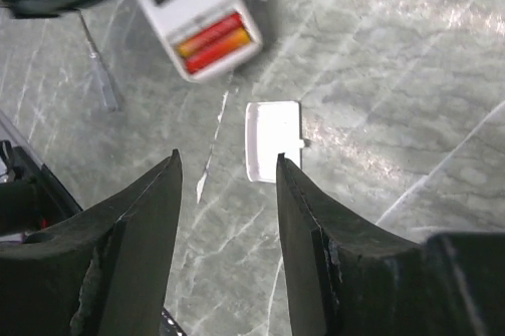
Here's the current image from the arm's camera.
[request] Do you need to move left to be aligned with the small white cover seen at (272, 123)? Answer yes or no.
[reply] no
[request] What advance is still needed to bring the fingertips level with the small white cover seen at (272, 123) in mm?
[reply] 69 mm
